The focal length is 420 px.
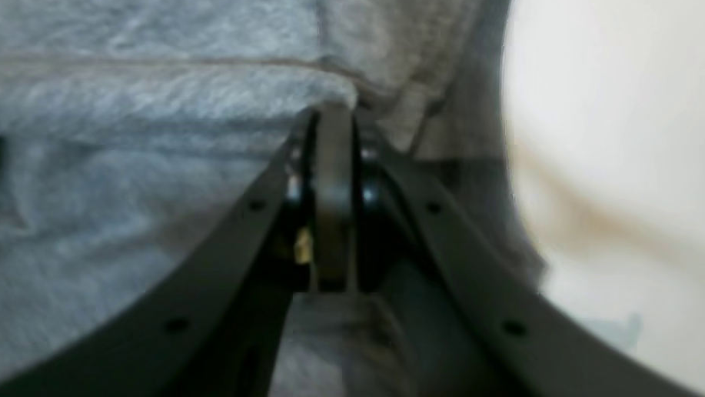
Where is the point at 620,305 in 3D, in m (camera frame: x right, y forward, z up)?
(0.107, 0.173, -0.043)

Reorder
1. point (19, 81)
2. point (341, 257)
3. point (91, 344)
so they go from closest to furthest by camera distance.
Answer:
point (91, 344), point (341, 257), point (19, 81)

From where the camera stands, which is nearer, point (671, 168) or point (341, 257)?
point (341, 257)

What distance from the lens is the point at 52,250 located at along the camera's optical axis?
0.159m

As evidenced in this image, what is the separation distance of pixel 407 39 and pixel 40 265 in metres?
0.162

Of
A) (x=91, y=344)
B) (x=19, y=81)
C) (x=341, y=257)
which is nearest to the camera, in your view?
(x=91, y=344)

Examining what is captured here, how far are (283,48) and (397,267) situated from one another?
0.086 metres

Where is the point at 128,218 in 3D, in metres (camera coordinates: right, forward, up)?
(-0.081, 0.151, -0.007)

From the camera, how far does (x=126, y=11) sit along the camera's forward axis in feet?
0.443

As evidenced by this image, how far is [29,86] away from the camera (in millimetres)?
131

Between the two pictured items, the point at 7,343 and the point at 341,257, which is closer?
the point at 341,257

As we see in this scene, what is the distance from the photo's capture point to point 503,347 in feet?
0.184

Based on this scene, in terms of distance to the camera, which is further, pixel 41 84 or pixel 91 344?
pixel 41 84

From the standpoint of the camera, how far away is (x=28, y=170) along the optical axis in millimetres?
150

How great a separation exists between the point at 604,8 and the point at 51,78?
185 mm

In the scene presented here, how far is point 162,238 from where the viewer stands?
0.152 meters

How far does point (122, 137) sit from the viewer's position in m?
0.139

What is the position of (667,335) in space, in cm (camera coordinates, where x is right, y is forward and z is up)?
(12.8, 17.6, -5.5)

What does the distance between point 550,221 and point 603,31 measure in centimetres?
6.9

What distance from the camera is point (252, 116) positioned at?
0.434 ft

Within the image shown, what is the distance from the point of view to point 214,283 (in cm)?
6.6

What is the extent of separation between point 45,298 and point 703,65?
0.259 metres

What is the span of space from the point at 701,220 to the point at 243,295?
0.176m
